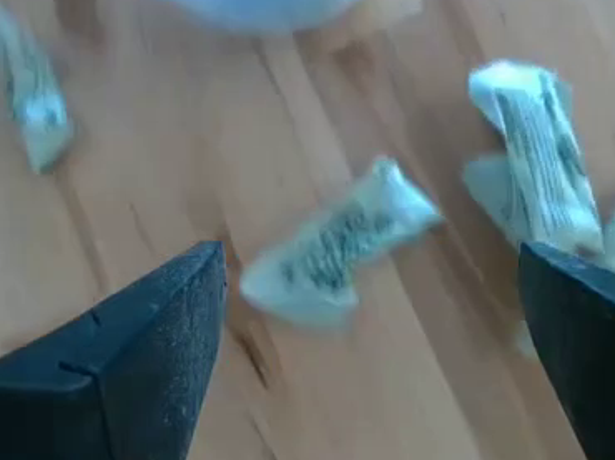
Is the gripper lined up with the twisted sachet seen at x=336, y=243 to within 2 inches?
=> Yes
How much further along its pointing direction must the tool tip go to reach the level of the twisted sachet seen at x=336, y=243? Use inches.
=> That'd be 1.9 inches.
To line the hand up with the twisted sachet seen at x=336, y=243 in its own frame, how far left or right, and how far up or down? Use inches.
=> Move 0.3 inches left and 0.9 inches down.
